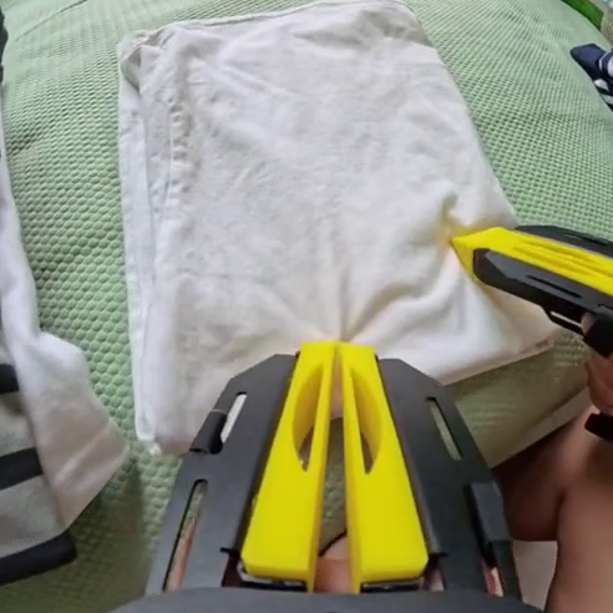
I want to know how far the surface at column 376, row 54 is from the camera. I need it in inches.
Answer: I'd estimate 11.8 inches.
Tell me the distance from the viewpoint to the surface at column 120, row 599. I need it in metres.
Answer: Close to 0.156 metres.
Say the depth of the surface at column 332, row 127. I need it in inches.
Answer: It's roughly 10.3 inches from the lens.
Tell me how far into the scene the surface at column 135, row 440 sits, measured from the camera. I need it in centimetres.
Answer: Maybe 18.2 centimetres.
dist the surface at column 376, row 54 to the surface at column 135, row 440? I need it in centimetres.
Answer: I'd say 38.9 centimetres.
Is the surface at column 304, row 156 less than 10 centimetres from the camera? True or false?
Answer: False.
